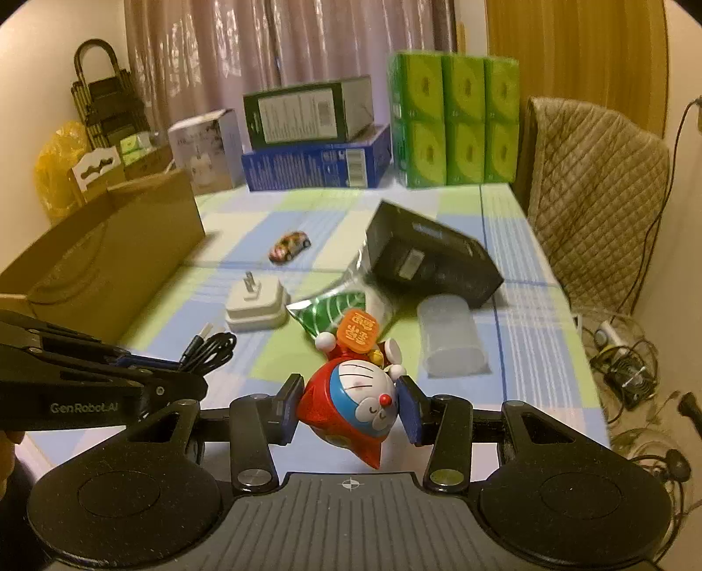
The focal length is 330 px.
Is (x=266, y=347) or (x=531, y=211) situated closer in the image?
(x=266, y=347)

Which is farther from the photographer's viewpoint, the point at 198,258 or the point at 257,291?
the point at 198,258

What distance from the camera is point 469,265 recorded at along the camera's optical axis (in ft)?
0.958

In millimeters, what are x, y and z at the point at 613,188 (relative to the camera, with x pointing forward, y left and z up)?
(550, -616, 271)

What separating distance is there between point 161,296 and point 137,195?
232 millimetres

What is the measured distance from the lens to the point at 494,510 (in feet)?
0.149

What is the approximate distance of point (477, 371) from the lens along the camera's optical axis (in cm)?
26.5

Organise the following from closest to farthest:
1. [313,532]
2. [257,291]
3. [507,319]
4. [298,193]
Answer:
[313,532], [507,319], [257,291], [298,193]

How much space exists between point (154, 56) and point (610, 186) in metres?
2.297

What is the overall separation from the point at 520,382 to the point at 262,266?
34.2cm

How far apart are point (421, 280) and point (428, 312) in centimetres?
3.1

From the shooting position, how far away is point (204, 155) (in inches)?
25.03

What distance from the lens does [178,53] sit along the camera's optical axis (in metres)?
1.259

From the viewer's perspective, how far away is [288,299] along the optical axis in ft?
1.199

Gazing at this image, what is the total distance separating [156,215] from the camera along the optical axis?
393 millimetres

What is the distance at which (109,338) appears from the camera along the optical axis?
0.317m

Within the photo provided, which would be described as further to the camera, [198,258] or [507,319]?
[198,258]

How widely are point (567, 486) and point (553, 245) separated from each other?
777 mm

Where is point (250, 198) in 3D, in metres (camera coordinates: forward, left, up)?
(0.636, 0.208, 0.219)

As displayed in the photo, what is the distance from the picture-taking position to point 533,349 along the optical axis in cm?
27.2

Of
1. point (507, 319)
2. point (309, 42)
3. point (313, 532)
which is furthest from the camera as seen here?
point (309, 42)

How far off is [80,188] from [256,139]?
1.225 meters

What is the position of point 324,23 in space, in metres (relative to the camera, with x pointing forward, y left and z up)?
(1.108, 0.125, 1.300)
